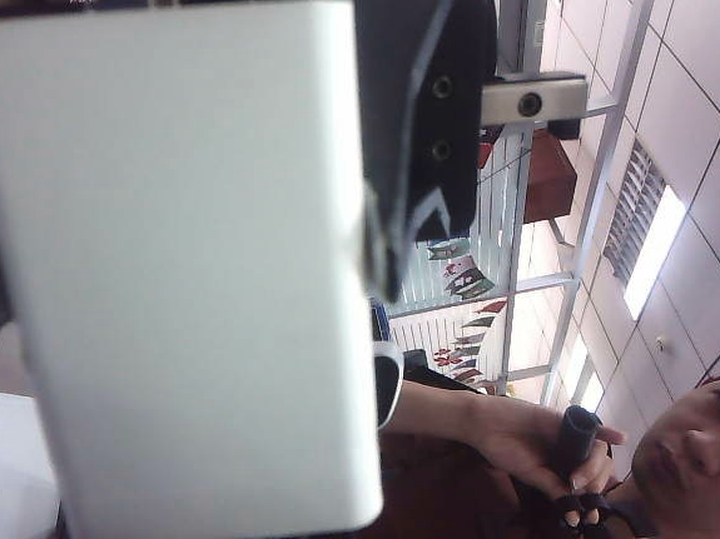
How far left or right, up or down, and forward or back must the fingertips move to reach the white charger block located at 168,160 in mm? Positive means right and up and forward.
-10, 56, -5
